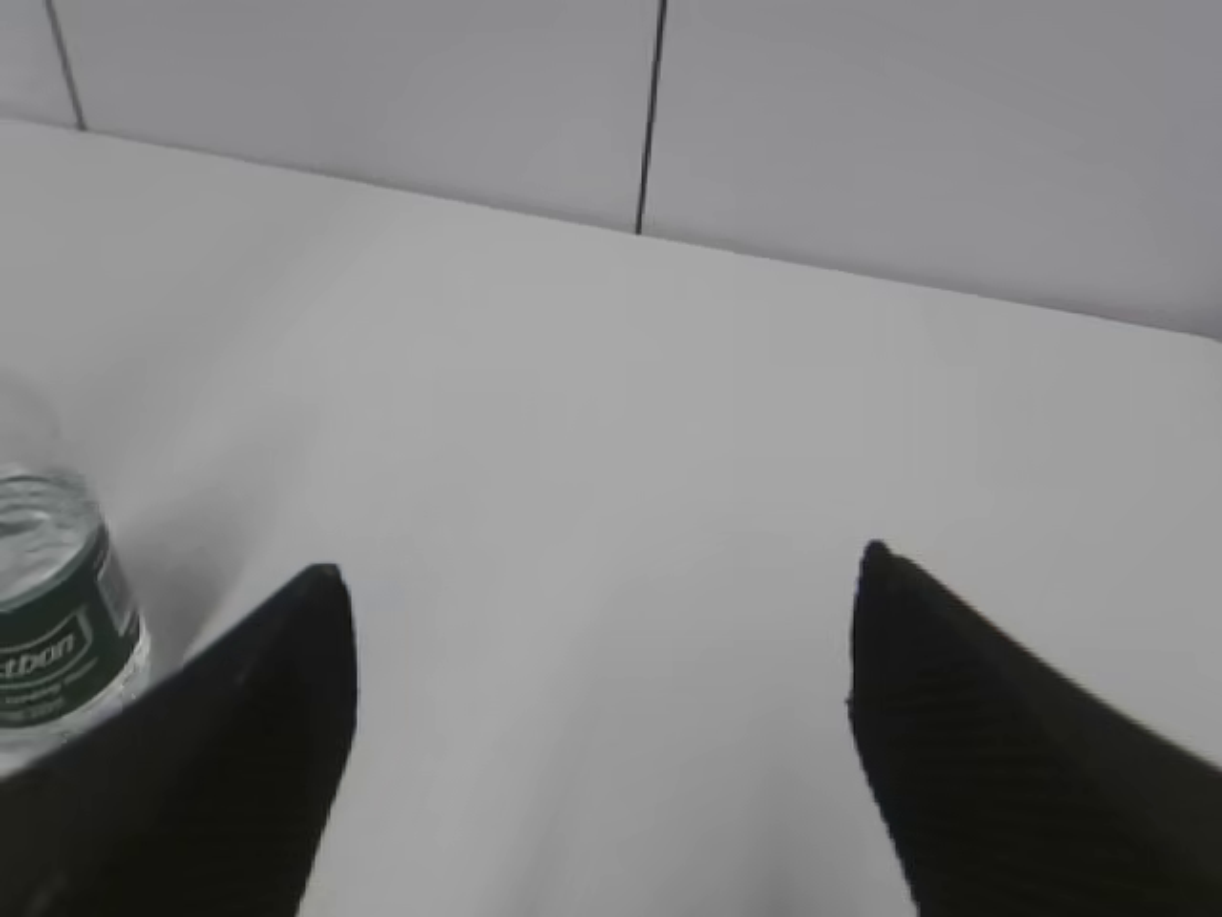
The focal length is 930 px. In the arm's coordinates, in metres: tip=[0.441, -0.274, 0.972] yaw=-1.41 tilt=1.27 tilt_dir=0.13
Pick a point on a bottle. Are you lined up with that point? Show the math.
Bottle: at (73, 639)
Spot straight below the gripper: below the picture
Gap right in the picture ≈ -0.140 m
Gap up in the picture ≈ 0.096 m
Picture right, in the arm's axes = (cos(yaw), sin(yaw)) = (cos(-1.41), sin(-1.41)) = (0.160, -0.987)
Picture up, in the arm's axes = (-sin(yaw), cos(yaw)) = (0.987, 0.160)
Move = gap right × picture right + gap up × picture up = -0.140 × (0.160, -0.987) + 0.096 × (0.987, 0.160) = (0.072, 0.154) m
Target = tip + move = (0.441, -0.274) + (0.072, 0.154) = (0.513, -0.120) m
Distance to move = √(0.072² + 0.154²) = 0.170 m
Lined up (within 0.02 m)? 0.170 ≥ 0.02, so no
